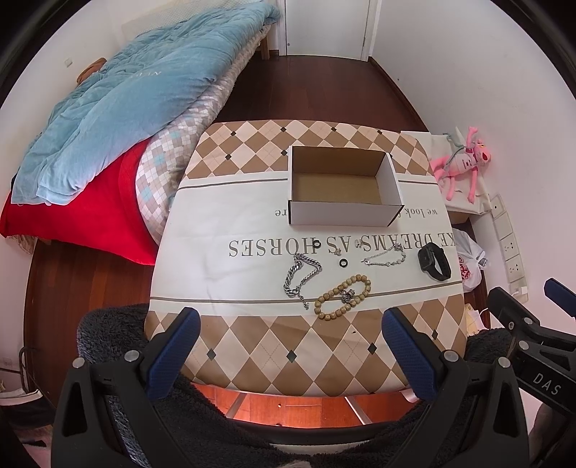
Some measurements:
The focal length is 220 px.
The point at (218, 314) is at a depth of 12.4 inches.
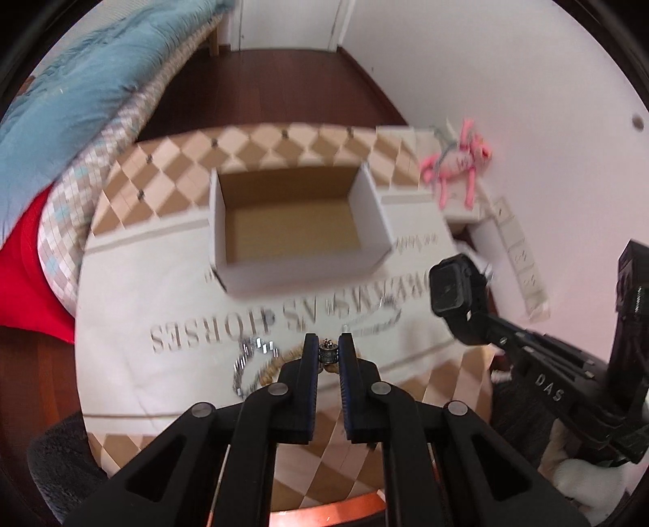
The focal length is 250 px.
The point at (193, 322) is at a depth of 9.7 inches.
